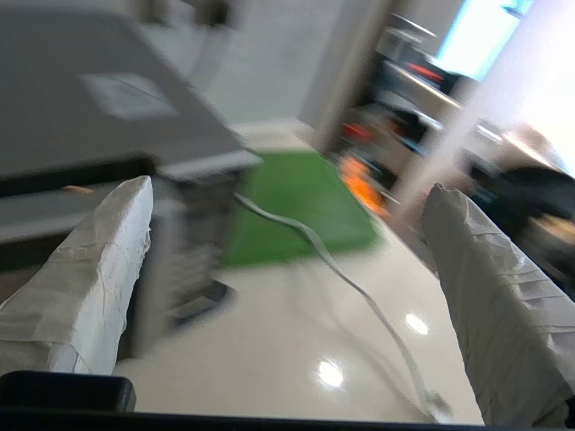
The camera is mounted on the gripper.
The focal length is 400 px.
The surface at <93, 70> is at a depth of 447 mm.
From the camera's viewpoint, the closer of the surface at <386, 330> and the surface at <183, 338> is the surface at <183, 338>.
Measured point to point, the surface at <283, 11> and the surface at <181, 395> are 659 mm apart.
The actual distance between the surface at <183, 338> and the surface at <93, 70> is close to 364 mm.
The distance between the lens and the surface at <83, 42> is 490 mm.
